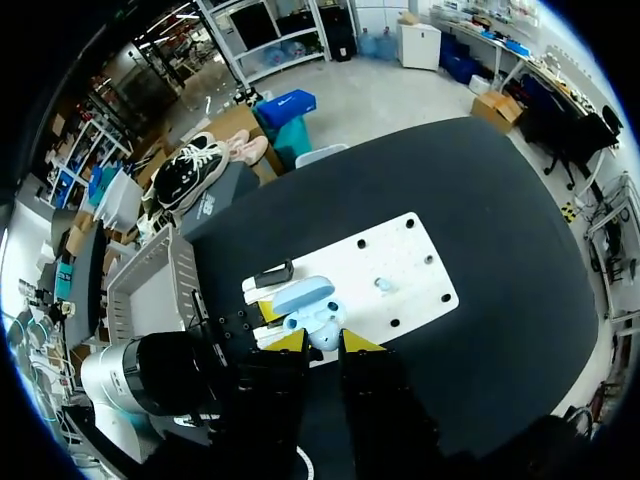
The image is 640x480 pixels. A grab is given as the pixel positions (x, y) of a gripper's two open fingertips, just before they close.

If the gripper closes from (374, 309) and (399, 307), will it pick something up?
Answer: No

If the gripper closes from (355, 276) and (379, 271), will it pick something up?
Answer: No

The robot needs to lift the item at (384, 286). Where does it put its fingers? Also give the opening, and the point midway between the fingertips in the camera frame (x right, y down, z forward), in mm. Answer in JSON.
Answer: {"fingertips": [[370, 287], [394, 285]], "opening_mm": 33, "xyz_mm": [78, 48, 272]}

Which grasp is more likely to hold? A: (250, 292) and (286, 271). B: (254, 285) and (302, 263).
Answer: B

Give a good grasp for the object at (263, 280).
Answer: [[274, 266], [283, 291]]

